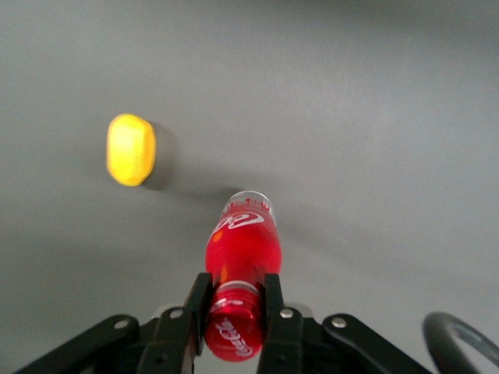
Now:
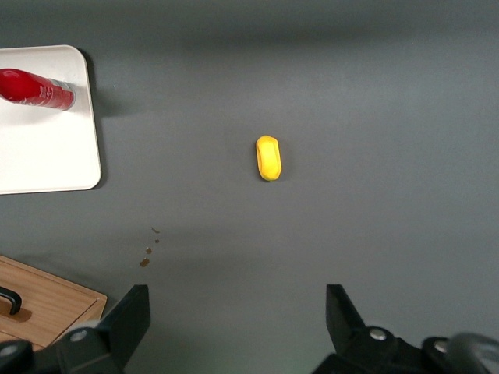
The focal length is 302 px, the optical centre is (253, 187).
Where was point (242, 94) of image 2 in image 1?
[120, 36]
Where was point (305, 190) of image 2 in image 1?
[180, 212]
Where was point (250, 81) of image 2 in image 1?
[137, 18]
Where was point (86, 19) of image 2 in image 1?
out of view
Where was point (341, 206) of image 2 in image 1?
hidden
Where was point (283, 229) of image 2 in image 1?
[136, 256]
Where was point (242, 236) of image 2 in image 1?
[75, 247]
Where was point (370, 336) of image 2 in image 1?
on the gripper
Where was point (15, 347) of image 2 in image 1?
on the gripper
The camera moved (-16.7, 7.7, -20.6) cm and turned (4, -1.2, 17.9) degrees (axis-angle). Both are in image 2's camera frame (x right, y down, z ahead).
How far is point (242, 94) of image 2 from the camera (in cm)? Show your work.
In image 1: (120, 36)
Lens distortion: small
Corrected for the turn = (120, 36) rotated by (-4, 1.2, -17.9) degrees = (96, 107)
Disparity in x = 96 - 242 = -146 px
Pixels from centre = 96 - 253 = -157 px
Depth = (focal length * move right - pixels from centre * move ahead) / disparity = (302 * (-16.7) - (-157) * (-20.6)) / (-146) = (-5043.4 - 3234.2) / (-146) = -8277.6 / (-146) = 56.7 cm
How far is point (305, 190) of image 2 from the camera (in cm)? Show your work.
In image 1: (180, 212)
Lens distortion: small
Corrected for the turn = (180, 212) rotated by (-4, 1.2, -17.9) degrees = (200, 253)
Disparity in x = 200 - 305 = -105 px
Pixels from centre = 200 - 253 = -53 px
Depth = (focal length * move right - pixels from centre * move ahead) / disparity = (302 * (-16.7) - (-53) * (-20.6)) / (-105) = (-5043.4 - 1091.8) / (-105) = -6135.2 / (-105) = 58.4 cm
